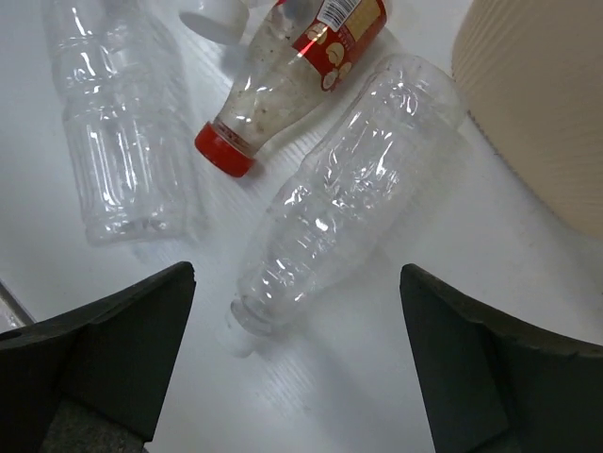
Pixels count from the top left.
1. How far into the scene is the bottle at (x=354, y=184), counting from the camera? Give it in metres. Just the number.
0.22
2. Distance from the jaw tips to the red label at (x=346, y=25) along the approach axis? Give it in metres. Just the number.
0.14
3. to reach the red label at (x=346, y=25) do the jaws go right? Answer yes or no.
Yes
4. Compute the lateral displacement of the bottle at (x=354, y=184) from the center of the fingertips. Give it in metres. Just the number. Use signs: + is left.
-0.03
